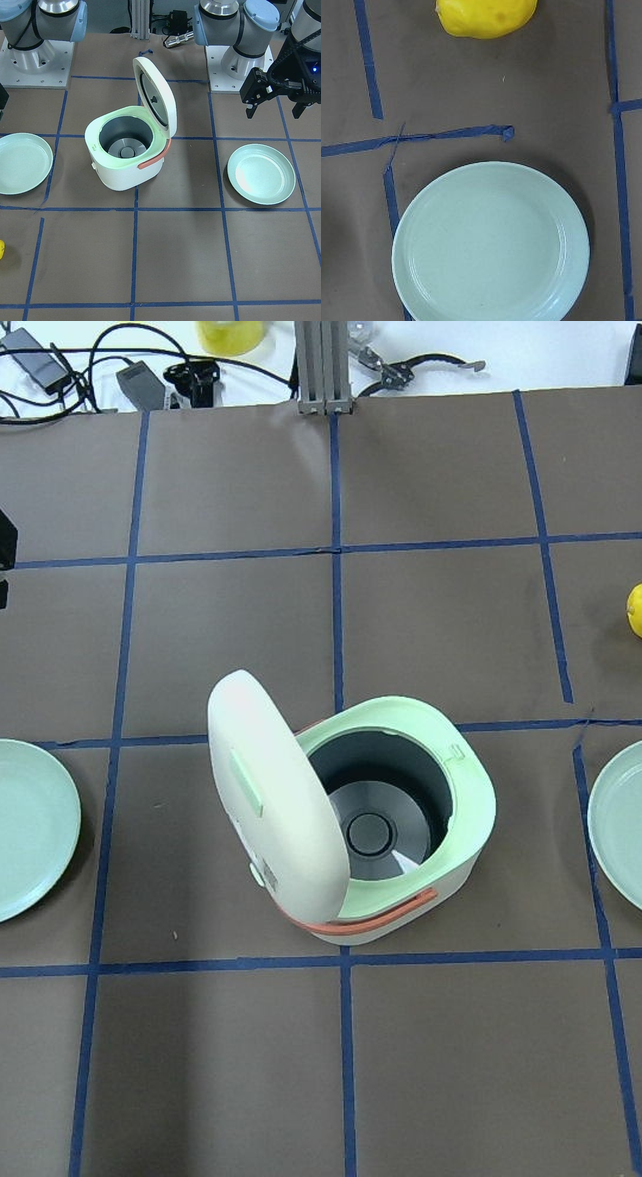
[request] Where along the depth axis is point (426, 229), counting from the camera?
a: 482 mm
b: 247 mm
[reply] a
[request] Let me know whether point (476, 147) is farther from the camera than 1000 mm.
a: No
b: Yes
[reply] a
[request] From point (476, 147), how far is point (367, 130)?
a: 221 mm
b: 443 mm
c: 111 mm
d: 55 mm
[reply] c
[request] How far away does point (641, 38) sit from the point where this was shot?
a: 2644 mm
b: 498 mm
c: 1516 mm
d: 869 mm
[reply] b
